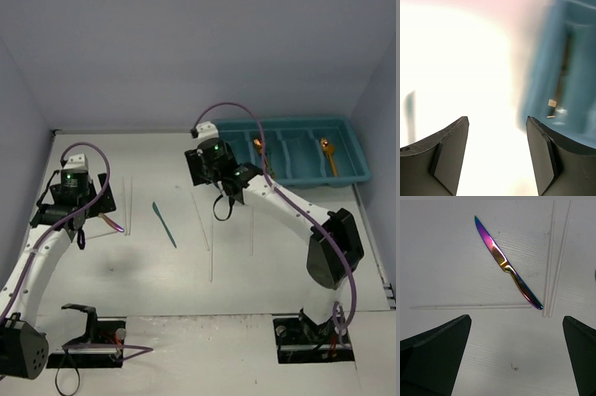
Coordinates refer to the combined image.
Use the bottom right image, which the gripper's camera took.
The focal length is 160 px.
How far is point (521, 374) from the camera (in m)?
0.315
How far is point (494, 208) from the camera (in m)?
0.298
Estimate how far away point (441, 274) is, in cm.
29.8
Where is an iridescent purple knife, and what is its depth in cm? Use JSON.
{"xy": [505, 265], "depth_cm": 30.3}
